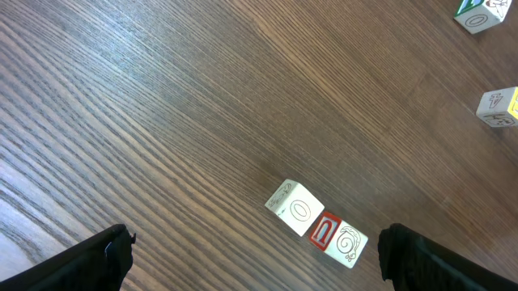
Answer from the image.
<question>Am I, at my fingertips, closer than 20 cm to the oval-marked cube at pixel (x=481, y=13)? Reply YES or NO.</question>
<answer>NO</answer>
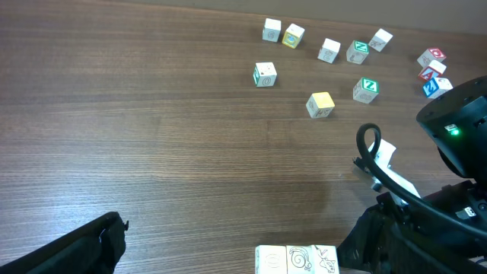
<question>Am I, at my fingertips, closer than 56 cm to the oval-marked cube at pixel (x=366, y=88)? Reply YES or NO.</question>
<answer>YES</answer>
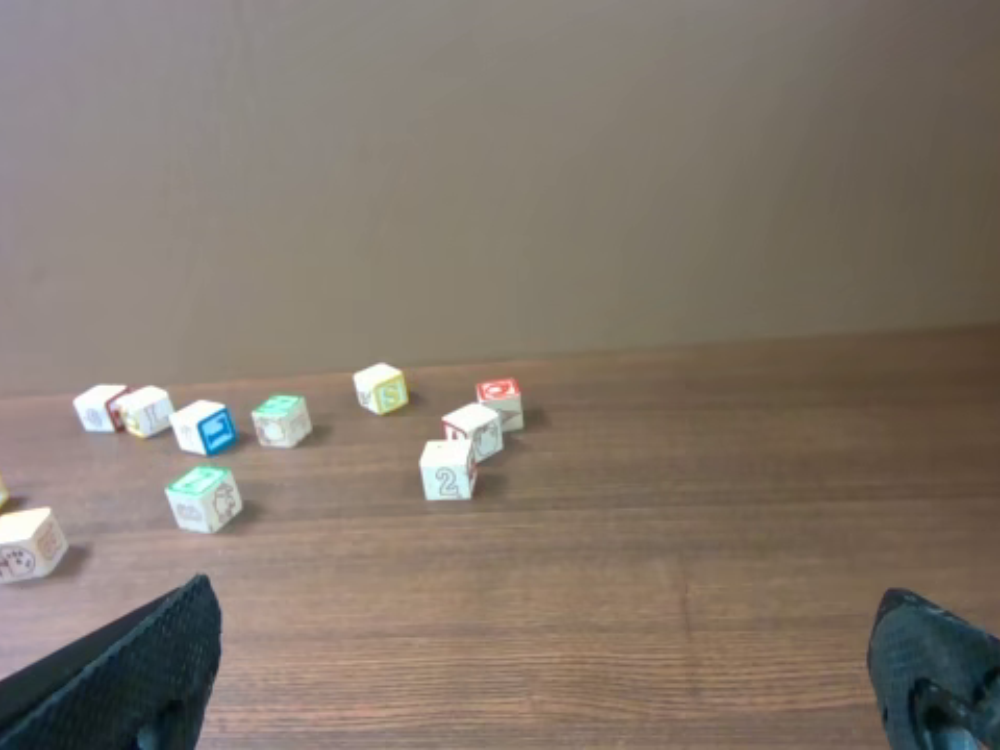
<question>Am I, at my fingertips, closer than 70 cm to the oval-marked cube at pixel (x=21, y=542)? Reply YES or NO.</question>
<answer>YES</answer>
